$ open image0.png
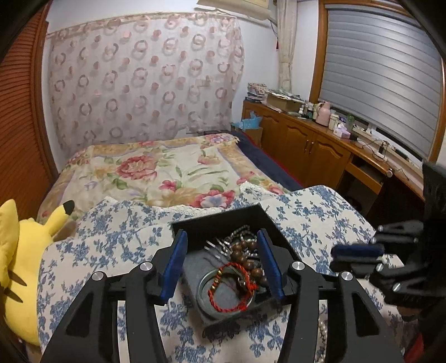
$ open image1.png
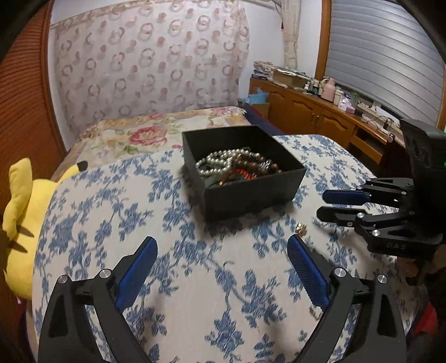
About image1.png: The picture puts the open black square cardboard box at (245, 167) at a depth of 219 mm.
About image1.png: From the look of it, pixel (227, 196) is 170 mm from the camera.
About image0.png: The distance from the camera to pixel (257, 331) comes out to 150 mm.
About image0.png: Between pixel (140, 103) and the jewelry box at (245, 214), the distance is 1858 mm.
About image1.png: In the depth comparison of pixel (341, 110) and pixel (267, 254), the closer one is pixel (267, 254).
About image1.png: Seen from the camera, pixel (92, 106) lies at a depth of 1345 mm.
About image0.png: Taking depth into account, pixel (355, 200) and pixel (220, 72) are 1972 mm apart.
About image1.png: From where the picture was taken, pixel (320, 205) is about 226 mm away.
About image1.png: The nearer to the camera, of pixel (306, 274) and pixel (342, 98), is pixel (306, 274).
